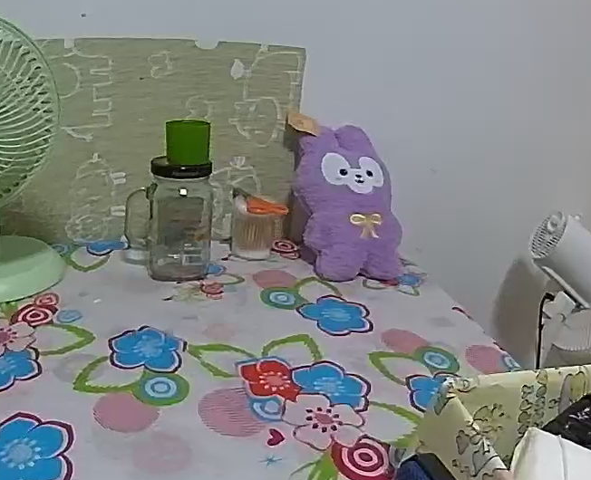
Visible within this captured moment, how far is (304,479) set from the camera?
0.374m

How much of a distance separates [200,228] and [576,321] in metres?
0.651

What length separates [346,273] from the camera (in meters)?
0.712

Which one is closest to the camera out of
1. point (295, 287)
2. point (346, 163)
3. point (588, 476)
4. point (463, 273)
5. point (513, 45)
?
point (588, 476)

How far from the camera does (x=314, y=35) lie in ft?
2.465

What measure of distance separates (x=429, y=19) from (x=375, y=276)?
399 millimetres

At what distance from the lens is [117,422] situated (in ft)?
1.318

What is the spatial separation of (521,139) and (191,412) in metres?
0.757

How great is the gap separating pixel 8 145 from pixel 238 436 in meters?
0.342

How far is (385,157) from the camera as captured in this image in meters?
0.847

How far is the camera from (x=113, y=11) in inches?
25.78

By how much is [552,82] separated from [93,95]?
765 millimetres

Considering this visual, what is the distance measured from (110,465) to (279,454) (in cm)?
12.6

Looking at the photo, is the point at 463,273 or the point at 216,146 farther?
the point at 463,273

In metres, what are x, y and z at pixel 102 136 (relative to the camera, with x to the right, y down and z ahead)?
(-0.252, -0.142, 0.707)

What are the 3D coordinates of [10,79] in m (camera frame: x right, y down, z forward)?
(-0.253, -0.155, 0.451)

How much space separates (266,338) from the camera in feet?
1.829

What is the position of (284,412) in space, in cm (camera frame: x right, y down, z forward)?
(-0.6, 14.1, 44.6)

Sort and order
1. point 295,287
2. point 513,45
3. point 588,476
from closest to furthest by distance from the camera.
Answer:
point 588,476, point 295,287, point 513,45

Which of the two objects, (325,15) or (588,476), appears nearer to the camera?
(588,476)

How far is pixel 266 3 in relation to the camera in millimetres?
713

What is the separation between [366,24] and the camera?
76.7 cm

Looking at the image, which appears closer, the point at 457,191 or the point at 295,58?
the point at 295,58
